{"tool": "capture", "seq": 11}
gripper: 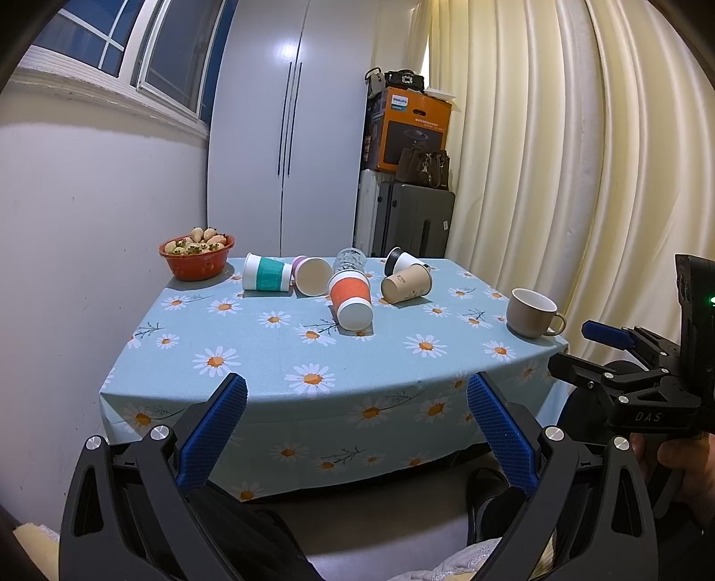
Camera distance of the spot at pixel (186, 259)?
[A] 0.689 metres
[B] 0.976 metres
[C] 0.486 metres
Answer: [C] 0.486 metres
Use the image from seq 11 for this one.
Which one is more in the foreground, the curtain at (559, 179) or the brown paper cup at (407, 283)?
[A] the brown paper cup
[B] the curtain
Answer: [A] the brown paper cup
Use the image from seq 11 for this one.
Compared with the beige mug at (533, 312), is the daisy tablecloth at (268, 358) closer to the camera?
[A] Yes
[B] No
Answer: [A] Yes
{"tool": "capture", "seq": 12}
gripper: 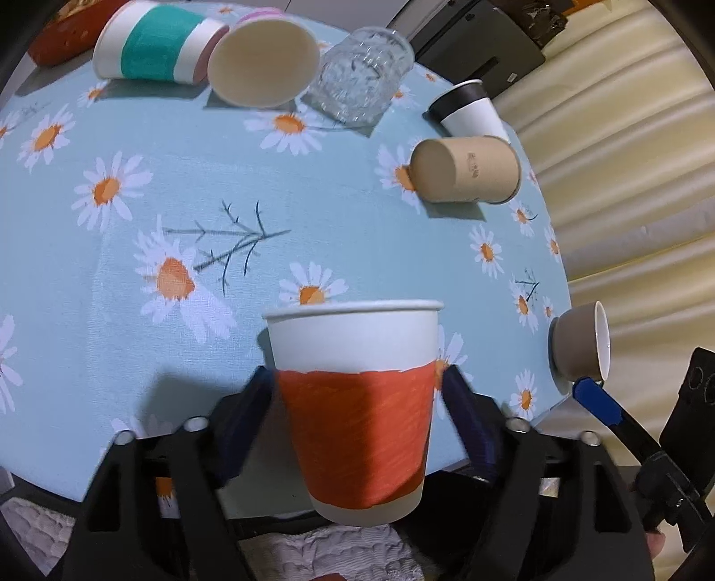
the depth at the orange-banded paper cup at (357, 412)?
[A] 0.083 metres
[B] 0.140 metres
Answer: [A] 0.083 metres
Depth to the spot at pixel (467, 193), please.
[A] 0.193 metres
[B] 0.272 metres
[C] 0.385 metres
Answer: [A] 0.193 metres
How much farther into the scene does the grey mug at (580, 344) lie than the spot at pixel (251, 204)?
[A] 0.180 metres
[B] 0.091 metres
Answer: [B] 0.091 metres
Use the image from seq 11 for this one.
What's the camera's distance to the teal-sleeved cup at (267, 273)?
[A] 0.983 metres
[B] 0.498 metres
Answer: [B] 0.498 metres
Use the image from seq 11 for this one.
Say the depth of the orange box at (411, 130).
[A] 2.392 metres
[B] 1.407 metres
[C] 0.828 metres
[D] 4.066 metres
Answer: [B] 1.407 metres
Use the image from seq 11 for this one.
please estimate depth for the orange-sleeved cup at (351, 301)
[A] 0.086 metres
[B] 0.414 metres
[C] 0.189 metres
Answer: [B] 0.414 metres
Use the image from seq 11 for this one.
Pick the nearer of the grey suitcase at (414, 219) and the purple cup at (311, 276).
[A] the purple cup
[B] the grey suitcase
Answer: [A] the purple cup
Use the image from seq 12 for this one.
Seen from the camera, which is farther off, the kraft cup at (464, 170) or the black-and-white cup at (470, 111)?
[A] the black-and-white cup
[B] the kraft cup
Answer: [A] the black-and-white cup
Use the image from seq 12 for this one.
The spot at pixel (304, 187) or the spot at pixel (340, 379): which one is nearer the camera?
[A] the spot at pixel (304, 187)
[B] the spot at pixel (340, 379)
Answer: [B] the spot at pixel (340, 379)
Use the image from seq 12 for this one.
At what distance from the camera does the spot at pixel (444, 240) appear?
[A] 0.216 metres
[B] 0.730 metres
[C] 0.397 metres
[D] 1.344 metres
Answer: [A] 0.216 metres
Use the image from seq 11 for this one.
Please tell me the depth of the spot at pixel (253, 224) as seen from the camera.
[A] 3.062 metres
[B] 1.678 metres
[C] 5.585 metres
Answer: [B] 1.678 metres
